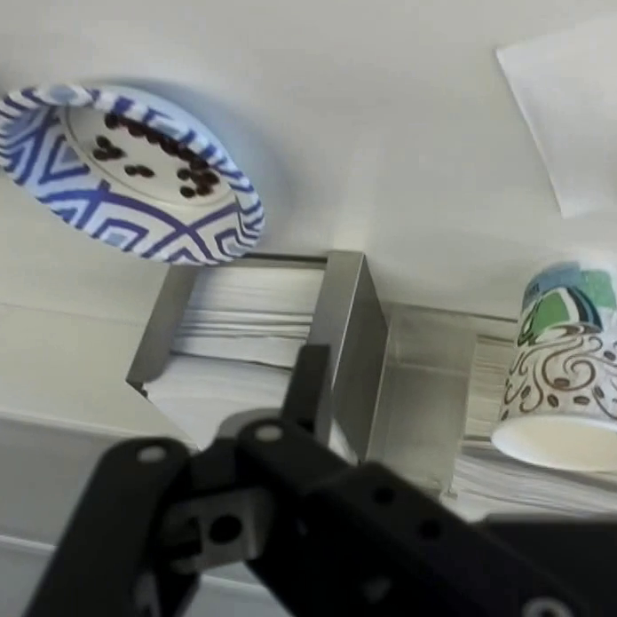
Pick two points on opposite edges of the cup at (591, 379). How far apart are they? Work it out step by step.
Real span ≈ 12.7 cm
Opposite edges: (571, 470), (616, 270)
Span in pixels = √((616 - 571)² + (470 - 270)²) = 205 px
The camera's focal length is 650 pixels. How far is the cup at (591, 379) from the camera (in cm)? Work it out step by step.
Distance = focal length · real span / span in pixels = 650 · 12.7 / 205 = 40.3 cm
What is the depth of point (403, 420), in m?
0.572
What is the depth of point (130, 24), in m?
0.302
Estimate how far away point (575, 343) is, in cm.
36.8
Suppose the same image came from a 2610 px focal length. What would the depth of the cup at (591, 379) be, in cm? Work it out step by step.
Distance = focal length · real span / span in pixels = 2610 · 12.7 / 205 = 161.7 cm
